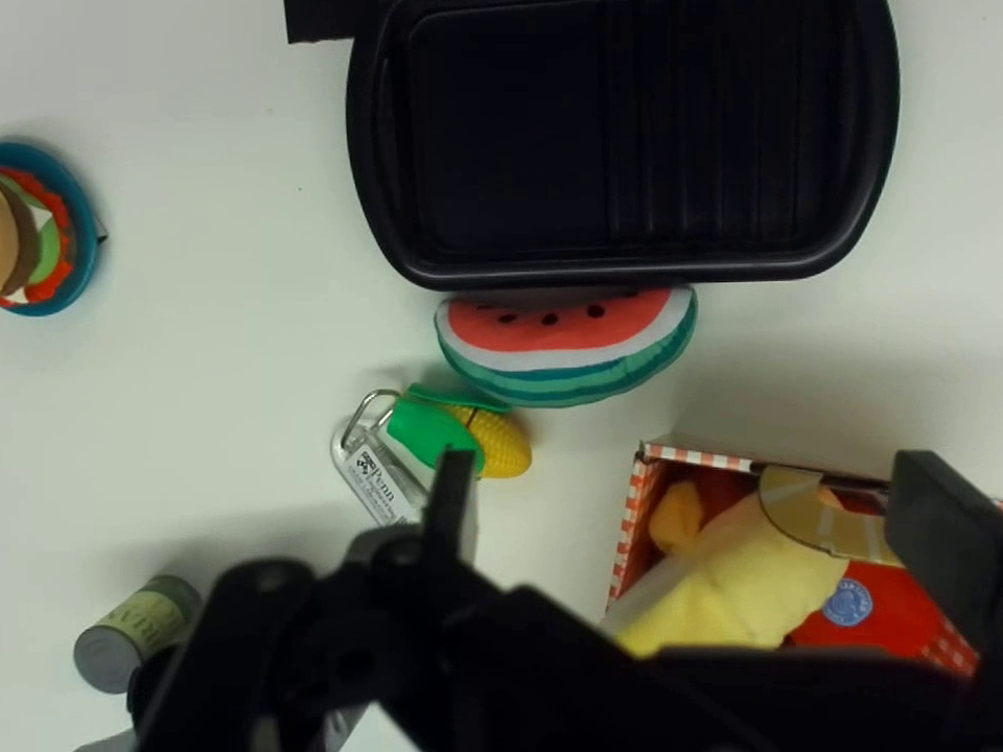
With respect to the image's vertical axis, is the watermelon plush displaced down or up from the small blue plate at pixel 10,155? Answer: down
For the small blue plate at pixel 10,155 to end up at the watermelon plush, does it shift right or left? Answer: right
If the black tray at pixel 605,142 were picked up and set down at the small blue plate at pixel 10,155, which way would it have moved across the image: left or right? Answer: left
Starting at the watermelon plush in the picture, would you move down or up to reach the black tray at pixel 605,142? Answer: up
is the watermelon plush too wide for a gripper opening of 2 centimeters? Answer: yes
